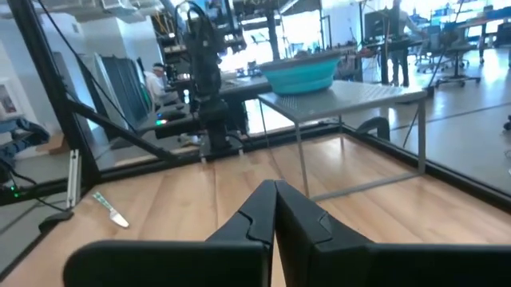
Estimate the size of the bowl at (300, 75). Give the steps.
True span ~ 14.5 cm
Edges: (268, 80), (335, 68)
Span in the image = sqrt((335 - 268)**2 + (80 - 68)**2) = 68 px
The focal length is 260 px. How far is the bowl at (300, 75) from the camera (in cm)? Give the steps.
Distance from the camera = focal length * true span / span in the image = 260 * 14.5 / 68 = 55.4 cm
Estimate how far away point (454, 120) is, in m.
3.077
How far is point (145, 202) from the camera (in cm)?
55.3
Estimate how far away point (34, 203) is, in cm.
66.1
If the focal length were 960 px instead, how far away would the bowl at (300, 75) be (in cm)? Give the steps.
Distance from the camera = focal length * true span / span in the image = 960 * 14.5 / 68 = 204.7 cm
